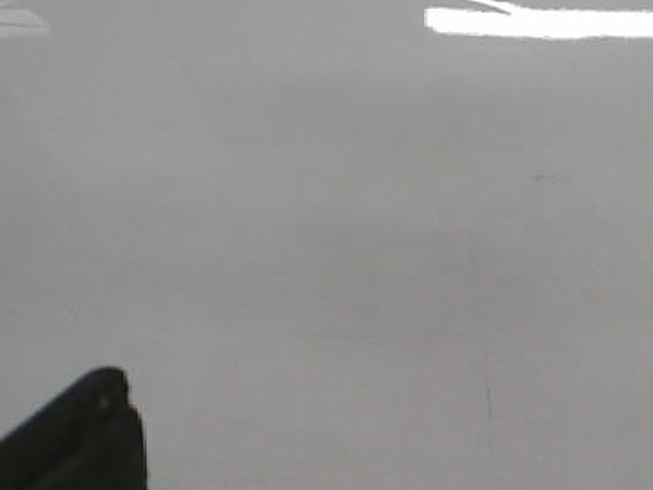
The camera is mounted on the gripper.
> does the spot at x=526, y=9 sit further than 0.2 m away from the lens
Yes.
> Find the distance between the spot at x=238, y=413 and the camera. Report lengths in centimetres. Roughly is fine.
About 40 cm.
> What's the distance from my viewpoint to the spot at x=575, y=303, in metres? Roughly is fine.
About 0.36 m.
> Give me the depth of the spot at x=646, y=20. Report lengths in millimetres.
About 333 mm.
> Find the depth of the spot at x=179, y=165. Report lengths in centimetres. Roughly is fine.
About 38 cm.
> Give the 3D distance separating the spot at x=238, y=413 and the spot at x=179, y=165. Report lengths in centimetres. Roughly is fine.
About 11 cm.
